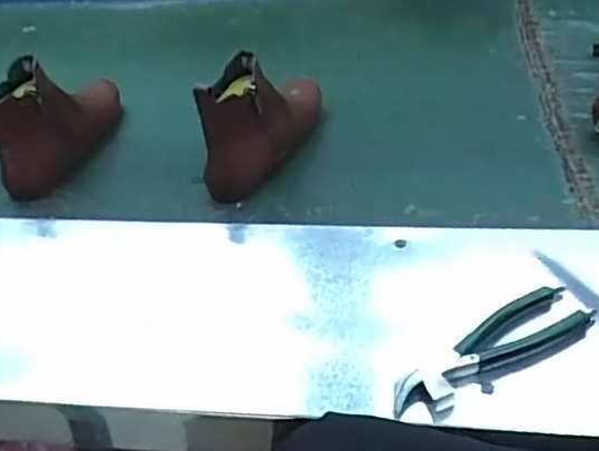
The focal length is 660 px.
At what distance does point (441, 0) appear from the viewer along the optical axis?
116.1 cm

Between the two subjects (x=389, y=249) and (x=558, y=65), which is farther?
(x=558, y=65)

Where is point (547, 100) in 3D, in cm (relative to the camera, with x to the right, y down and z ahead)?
(33.9, -17.1, 89.6)

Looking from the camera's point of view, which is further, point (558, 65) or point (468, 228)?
point (558, 65)

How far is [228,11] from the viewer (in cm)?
121.6

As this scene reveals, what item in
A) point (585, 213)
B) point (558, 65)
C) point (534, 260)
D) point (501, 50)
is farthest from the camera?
point (501, 50)

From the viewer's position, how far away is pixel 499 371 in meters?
0.523

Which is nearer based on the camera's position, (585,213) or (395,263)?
(395,263)

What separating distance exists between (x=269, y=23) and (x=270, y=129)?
0.452m

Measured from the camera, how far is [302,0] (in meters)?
1.133

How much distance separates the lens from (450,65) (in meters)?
1.069

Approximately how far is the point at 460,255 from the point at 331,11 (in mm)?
624

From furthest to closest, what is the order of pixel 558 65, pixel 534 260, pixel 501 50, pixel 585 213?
pixel 501 50 > pixel 558 65 > pixel 585 213 > pixel 534 260

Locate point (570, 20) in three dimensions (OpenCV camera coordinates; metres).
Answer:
(0.445, -0.336, 1.071)

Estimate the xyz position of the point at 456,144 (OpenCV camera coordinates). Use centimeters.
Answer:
(20.0, -10.3, 83.3)

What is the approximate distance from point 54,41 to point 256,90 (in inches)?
24.82

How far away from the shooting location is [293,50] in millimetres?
1129

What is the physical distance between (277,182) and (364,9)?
46.3 centimetres

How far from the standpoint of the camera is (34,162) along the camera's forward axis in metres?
0.791

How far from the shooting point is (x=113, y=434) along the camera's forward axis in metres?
0.544

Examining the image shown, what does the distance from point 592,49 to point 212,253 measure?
0.672m

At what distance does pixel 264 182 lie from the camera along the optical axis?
769 mm

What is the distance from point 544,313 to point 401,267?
0.135 meters
